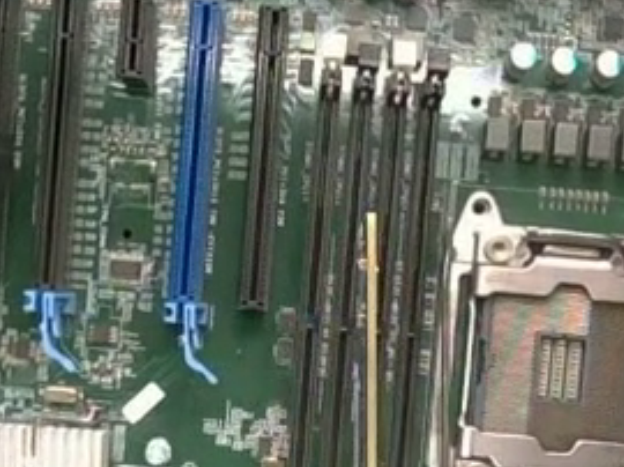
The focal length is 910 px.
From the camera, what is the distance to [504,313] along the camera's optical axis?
277 millimetres

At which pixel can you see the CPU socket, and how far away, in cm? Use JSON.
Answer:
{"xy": [555, 359], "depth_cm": 27.6}

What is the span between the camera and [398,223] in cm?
28.0

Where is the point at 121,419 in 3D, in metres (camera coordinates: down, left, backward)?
(0.057, 0.058, -0.275)

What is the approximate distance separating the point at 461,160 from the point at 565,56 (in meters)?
0.043

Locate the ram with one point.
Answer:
(375,391)

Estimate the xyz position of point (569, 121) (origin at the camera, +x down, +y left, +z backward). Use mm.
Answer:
(-34, -79, -285)

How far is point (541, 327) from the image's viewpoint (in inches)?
10.89

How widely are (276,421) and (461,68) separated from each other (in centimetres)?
12.2

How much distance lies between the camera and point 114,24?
287 millimetres

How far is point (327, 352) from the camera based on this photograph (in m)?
0.275

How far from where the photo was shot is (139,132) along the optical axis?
0.932 feet

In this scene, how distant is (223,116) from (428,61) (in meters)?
0.064

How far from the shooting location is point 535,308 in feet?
0.909

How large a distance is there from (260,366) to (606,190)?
0.120m

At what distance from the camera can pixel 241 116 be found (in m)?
0.284
